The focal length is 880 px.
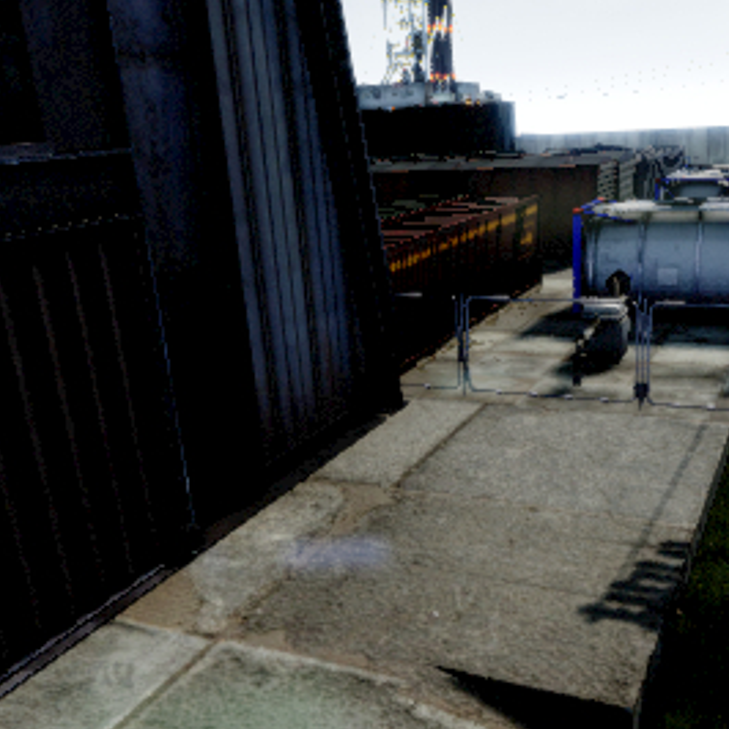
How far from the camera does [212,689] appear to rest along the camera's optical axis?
8649 mm

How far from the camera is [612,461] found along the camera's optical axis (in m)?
13.5

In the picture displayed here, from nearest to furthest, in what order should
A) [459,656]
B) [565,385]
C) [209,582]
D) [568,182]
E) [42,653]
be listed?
[459,656]
[42,653]
[209,582]
[565,385]
[568,182]

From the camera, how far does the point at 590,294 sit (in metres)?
25.0

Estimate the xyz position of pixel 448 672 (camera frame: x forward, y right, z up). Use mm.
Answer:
(8647, 872, -3185)

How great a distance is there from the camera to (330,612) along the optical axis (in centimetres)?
987

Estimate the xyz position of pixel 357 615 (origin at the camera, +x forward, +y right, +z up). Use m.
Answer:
(9.76, -0.06, -2.90)

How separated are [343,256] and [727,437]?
712 cm

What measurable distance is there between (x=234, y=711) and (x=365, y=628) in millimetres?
1804

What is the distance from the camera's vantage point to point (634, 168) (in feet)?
129

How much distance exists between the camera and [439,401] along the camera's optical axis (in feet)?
56.1

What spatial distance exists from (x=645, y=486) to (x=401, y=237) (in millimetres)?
11460

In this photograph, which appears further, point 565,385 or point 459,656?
point 565,385

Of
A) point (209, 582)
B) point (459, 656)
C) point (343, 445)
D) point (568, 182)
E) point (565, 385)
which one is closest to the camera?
point (459, 656)

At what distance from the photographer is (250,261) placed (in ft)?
42.4

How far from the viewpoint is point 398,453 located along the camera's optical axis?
47.8ft

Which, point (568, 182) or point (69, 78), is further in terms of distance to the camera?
point (568, 182)

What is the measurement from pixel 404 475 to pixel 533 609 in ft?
14.4

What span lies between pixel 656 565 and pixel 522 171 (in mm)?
26729

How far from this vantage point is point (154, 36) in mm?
10994

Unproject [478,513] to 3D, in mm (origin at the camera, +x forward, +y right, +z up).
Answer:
(12069, 1624, -2148)

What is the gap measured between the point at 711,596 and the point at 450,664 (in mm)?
3825
